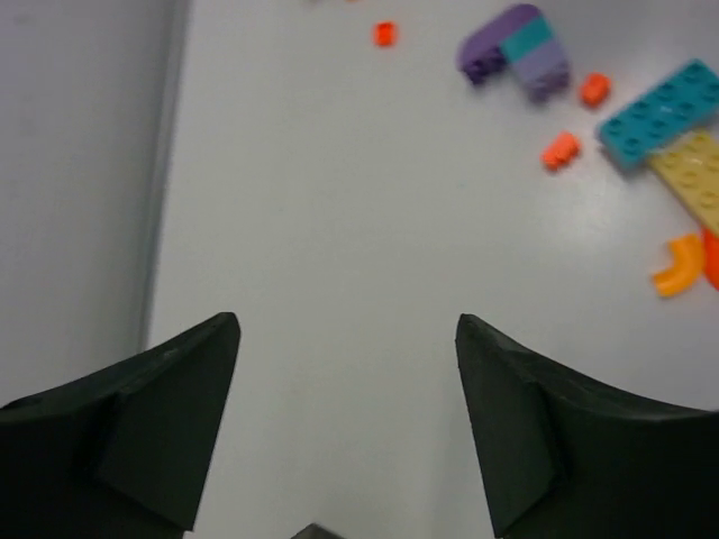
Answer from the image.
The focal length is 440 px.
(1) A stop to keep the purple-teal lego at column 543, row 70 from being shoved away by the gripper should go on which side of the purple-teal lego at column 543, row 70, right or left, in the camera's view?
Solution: right
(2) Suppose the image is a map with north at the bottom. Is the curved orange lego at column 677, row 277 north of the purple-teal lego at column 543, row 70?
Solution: yes
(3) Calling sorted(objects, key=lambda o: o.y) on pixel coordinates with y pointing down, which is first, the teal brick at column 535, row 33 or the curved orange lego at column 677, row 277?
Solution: the teal brick
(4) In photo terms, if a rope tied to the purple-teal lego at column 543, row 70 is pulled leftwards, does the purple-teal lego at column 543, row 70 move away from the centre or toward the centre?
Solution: toward the centre
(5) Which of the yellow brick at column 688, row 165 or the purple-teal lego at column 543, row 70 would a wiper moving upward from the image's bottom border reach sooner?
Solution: the yellow brick
